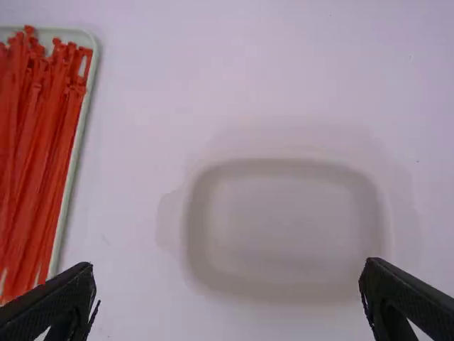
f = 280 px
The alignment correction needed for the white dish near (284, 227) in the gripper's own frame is 5.8 cm to the right and 10.6 cm down.
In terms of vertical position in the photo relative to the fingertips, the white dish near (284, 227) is further up.
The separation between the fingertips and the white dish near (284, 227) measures 20.8 cm.
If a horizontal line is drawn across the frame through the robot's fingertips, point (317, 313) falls below it.
